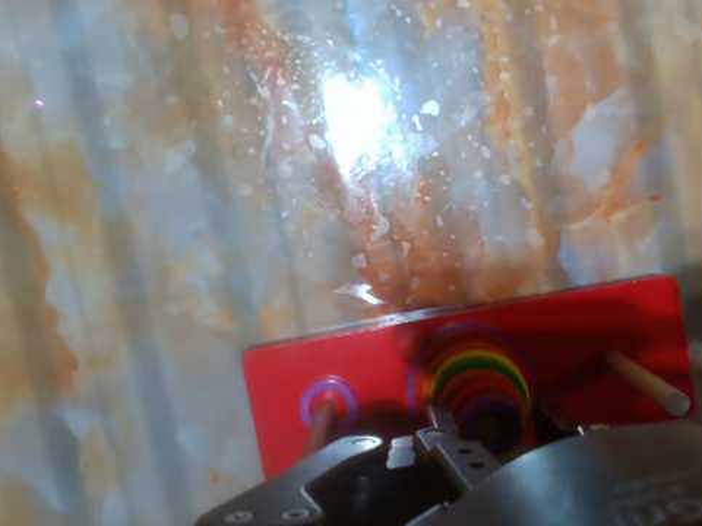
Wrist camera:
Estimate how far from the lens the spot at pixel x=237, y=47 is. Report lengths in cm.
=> Depth: 27 centimetres.
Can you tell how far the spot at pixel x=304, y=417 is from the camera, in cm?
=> Around 27 centimetres.
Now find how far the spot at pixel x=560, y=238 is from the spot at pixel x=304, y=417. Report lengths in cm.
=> Straight line: 13 centimetres.
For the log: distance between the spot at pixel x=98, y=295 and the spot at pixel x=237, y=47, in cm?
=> Somewhere around 12 centimetres.
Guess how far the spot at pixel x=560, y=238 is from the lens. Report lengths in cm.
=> Around 27 centimetres.
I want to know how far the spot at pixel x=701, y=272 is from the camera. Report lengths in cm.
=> The depth is 27 centimetres.
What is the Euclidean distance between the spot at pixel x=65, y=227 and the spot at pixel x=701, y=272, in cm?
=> The distance is about 27 centimetres.
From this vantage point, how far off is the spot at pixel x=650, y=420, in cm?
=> Estimated at 27 centimetres.
